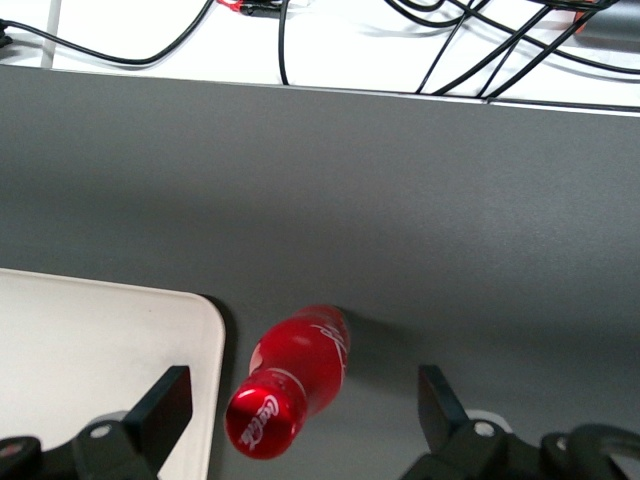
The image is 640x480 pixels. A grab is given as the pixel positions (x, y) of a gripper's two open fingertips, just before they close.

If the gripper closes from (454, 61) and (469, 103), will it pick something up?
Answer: Yes

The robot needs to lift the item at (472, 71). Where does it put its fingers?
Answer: [[455, 67], [465, 98]]

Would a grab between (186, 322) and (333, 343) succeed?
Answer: No

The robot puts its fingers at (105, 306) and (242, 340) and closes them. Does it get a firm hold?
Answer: No

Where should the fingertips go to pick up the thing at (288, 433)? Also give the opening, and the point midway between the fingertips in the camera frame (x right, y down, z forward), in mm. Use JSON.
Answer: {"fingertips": [[239, 347], [336, 414]], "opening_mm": 50, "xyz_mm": [-16, 60, 164]}

